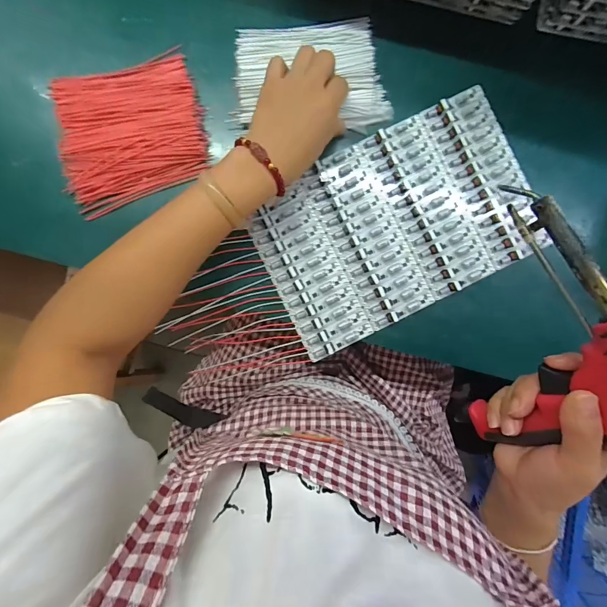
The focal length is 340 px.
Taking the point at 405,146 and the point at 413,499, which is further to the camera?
the point at 405,146

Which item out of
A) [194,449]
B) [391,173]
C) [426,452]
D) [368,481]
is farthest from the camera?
[426,452]

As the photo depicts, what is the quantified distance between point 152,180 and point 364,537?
37.8 centimetres

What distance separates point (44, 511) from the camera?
0.183 m

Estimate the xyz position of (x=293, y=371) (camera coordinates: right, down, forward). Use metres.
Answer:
(-0.013, 0.092, 0.471)

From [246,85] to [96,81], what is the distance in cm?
16.1

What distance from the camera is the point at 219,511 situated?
0.211 metres

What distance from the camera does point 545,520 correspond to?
0.268 m

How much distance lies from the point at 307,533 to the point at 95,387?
0.211 metres

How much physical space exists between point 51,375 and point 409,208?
354mm

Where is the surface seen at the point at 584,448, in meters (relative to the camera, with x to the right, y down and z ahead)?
(0.181, 0.093, 0.219)

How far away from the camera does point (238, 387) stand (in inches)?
18.42

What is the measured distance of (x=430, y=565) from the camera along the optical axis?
0.212 metres

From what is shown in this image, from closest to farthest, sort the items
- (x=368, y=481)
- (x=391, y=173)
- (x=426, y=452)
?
(x=368, y=481) < (x=391, y=173) < (x=426, y=452)

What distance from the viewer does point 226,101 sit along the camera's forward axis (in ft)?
1.211

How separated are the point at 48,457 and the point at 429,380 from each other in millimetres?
398

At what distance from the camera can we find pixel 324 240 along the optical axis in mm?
370

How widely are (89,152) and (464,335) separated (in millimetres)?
444

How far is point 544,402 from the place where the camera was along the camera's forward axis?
9.90 inches

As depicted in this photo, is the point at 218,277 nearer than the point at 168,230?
No

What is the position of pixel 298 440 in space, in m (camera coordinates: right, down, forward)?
(-0.003, 0.102, 0.259)

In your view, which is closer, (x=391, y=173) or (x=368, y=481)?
(x=368, y=481)

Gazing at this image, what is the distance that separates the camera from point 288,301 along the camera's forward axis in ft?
1.215
